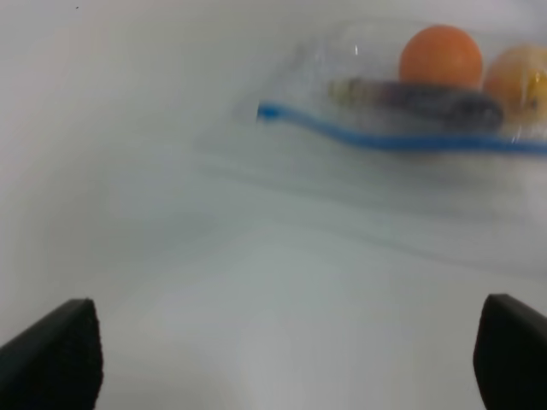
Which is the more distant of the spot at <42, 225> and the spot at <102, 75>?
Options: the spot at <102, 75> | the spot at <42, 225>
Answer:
the spot at <102, 75>
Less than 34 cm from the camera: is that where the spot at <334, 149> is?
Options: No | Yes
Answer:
No
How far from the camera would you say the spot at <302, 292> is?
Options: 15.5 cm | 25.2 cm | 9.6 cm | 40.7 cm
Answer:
40.7 cm
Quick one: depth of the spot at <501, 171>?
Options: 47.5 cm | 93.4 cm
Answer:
47.5 cm
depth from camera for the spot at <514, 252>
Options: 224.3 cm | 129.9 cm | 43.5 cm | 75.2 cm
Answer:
43.5 cm
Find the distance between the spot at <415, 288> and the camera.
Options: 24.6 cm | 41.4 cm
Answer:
41.4 cm
